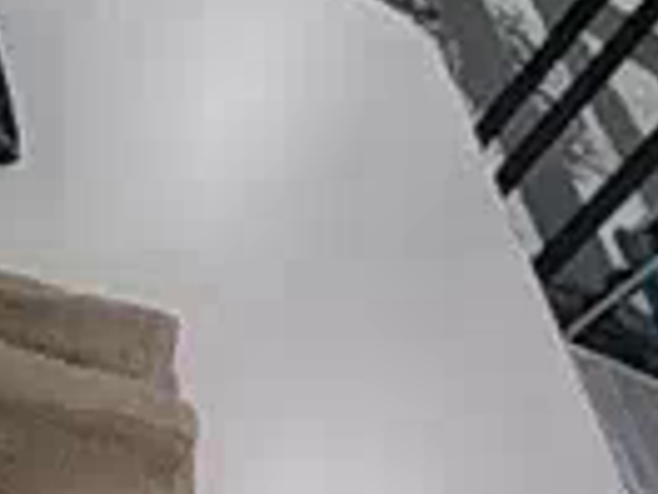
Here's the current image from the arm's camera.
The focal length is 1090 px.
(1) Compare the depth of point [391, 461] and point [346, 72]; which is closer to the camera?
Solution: point [391, 461]
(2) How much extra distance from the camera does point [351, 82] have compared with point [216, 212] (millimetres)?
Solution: 207 mm
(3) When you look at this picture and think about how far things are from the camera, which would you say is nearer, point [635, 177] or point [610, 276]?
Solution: point [635, 177]
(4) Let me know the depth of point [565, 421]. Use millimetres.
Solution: 583 mm
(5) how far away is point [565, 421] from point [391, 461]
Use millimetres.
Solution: 149 mm
